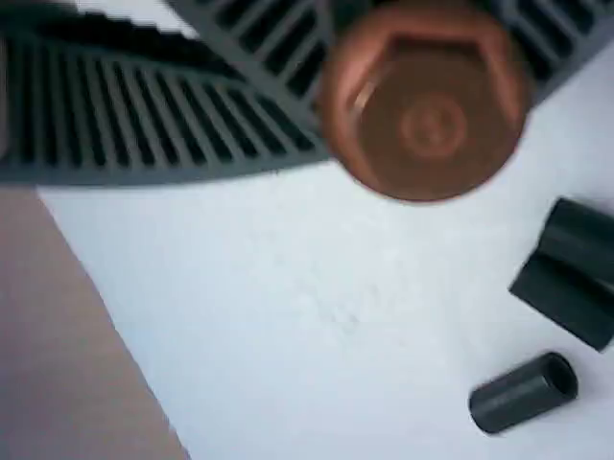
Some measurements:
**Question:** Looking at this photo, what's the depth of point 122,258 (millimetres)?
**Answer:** Maybe 244 mm.

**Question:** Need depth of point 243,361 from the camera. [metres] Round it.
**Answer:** The camera is 0.25 m from point 243,361.

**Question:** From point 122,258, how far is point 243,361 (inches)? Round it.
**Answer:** Around 4 in, point to point.

